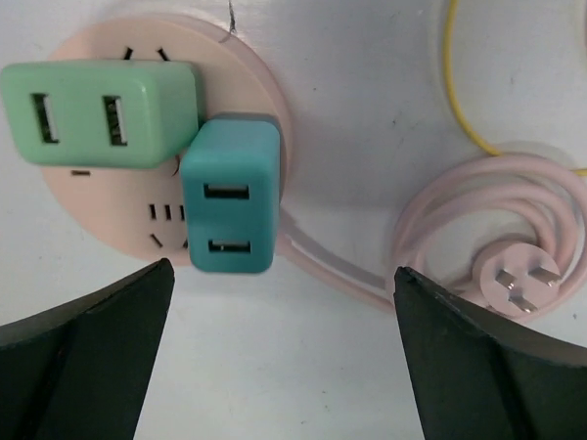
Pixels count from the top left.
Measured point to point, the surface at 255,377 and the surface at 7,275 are 16 centimeters apart.
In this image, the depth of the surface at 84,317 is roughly 9 centimeters.
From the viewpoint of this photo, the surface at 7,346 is 7 centimeters away.
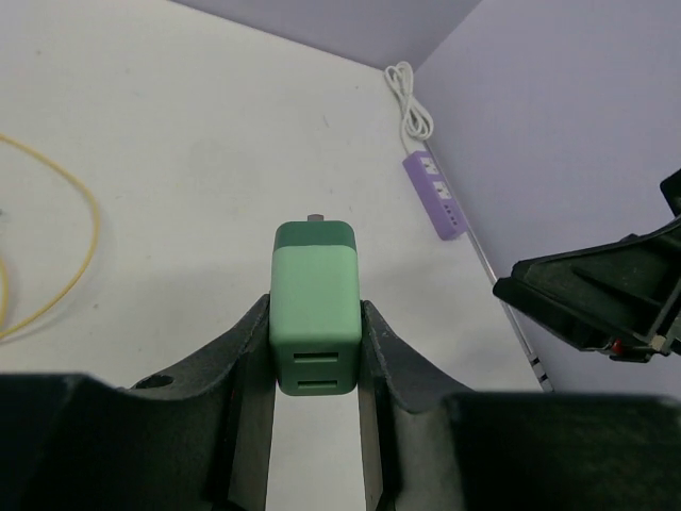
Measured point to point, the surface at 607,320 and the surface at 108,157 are 43 centimeters apart.
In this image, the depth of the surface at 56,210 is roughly 35 centimeters.
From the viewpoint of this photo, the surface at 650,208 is 61 centimeters away.
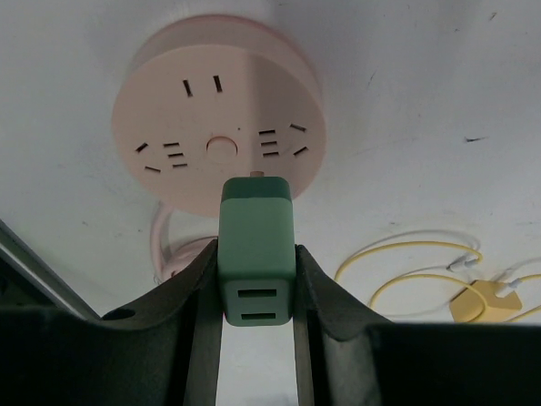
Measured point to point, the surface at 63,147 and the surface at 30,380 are 20 centimeters apart.
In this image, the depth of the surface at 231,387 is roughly 52 centimeters.
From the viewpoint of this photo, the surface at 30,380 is 3 centimeters away.
